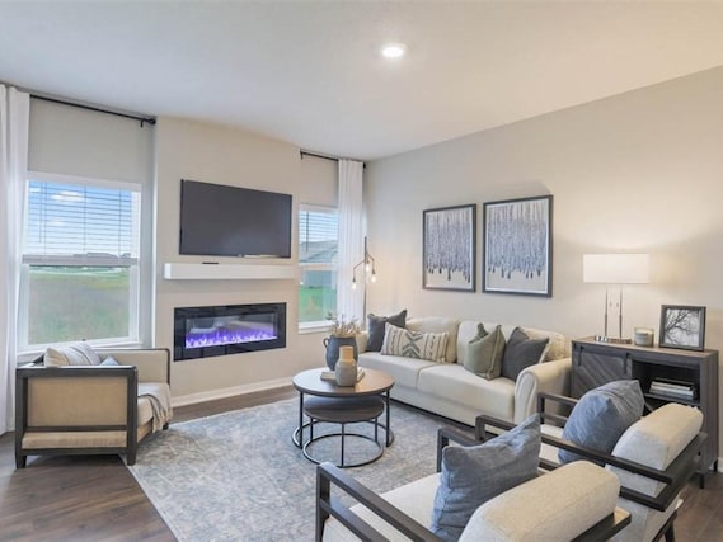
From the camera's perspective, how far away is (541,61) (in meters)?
2.99

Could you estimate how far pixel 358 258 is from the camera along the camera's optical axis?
5926 millimetres

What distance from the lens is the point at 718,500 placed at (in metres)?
2.64

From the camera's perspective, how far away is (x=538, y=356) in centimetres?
353

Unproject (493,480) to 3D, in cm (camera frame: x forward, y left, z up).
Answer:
(132, -41, -65)

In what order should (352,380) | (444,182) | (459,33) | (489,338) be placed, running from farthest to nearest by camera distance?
(444,182), (489,338), (352,380), (459,33)

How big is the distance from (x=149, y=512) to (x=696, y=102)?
459 centimetres

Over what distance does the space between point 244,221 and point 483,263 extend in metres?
2.66

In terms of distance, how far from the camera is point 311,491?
8.70 feet

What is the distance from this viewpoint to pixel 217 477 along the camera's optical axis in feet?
9.19

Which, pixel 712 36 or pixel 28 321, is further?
pixel 28 321

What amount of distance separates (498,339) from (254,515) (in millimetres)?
2395

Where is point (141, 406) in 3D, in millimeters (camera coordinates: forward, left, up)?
(3104, 1596, -987)

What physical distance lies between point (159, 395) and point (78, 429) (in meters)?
0.56

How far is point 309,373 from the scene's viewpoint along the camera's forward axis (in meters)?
3.56

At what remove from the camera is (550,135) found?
403cm

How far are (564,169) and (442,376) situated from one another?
7.25 ft

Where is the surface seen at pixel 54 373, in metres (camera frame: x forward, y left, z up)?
(2.92, 2.10, -0.70)

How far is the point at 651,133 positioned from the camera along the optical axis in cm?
339

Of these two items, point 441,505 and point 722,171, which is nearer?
point 441,505

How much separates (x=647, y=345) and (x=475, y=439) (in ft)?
6.21

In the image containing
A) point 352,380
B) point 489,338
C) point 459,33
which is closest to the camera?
point 459,33

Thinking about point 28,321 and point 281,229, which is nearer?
point 28,321
